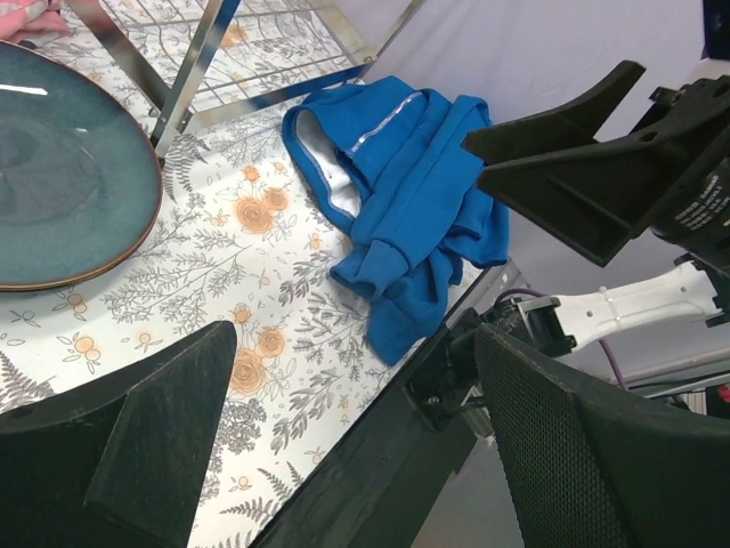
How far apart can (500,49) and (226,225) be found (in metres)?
0.490

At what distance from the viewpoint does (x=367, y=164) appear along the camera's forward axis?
0.564 meters

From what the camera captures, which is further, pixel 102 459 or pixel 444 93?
pixel 444 93

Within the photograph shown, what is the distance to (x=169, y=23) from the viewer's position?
0.524m

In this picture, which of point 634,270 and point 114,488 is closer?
point 114,488

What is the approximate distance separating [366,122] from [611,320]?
0.385 meters

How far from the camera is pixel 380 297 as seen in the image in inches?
20.15

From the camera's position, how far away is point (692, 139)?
20.5 cm

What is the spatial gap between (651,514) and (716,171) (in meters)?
0.257

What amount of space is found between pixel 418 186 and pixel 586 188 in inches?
13.30

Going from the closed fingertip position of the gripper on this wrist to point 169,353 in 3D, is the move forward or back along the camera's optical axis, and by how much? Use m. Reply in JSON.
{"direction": "back", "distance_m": 0.038}

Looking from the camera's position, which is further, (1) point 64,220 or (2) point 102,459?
(1) point 64,220

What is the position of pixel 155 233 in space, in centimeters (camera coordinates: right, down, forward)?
(-18.1, -4.0, 40.2)

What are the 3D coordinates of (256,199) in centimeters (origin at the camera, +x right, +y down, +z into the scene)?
(-11.0, -8.7, 49.4)

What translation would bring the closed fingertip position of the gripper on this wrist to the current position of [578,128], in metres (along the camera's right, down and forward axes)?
(0.154, -0.120, 0.154)

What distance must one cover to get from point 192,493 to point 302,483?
303 millimetres

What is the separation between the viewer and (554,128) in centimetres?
30.5

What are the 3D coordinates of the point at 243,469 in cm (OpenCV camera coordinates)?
(-9.2, 15.6, 36.2)

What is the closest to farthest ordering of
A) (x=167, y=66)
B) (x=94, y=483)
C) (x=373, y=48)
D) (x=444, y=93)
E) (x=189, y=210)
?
(x=94, y=483) → (x=189, y=210) → (x=167, y=66) → (x=373, y=48) → (x=444, y=93)

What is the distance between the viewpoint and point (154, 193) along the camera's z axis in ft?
1.236

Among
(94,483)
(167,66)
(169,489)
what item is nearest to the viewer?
(94,483)

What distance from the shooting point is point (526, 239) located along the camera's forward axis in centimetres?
76.6

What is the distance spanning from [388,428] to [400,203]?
0.256 m

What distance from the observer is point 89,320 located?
1.109ft

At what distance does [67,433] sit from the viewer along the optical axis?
0.065m

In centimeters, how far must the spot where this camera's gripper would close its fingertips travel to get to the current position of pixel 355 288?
35.6

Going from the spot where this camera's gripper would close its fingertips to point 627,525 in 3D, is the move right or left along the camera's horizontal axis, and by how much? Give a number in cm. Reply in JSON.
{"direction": "right", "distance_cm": 4.3}
